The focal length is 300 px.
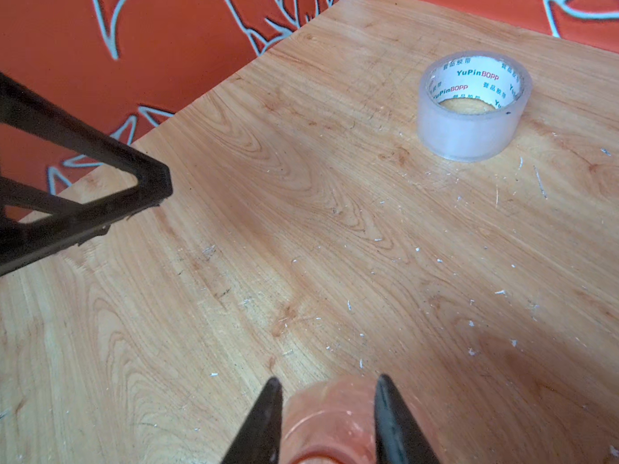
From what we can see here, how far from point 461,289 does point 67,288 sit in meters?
0.361

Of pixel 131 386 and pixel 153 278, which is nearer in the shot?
pixel 131 386

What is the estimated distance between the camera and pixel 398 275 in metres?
0.235

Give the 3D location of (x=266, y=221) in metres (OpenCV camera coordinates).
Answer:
(-0.040, -0.010, 0.293)

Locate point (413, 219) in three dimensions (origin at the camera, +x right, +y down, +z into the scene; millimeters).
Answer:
(92, -10, 256)

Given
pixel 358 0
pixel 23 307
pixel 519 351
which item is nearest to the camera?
pixel 519 351

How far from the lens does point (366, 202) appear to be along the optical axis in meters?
0.276

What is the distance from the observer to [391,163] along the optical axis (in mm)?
293

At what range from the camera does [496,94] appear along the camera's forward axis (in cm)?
27.8

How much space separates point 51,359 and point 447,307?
331 millimetres

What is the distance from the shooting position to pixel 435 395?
0.190 metres

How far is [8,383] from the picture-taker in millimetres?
274

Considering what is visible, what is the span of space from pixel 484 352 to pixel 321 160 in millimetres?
217

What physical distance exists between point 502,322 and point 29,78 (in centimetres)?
53.2

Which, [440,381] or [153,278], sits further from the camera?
[153,278]

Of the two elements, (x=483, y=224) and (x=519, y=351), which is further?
(x=483, y=224)

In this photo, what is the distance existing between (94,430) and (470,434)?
0.262 m

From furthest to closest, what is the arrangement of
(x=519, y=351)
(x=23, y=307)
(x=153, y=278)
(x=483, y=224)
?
(x=23, y=307) → (x=153, y=278) → (x=483, y=224) → (x=519, y=351)

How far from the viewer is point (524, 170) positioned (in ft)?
0.832

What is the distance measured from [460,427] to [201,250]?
24.5cm

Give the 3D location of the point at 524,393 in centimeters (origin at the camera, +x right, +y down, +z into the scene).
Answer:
(13.3, 9.3, 17.9)

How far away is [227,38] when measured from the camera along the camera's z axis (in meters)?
0.469

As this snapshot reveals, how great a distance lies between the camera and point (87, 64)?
38.6cm
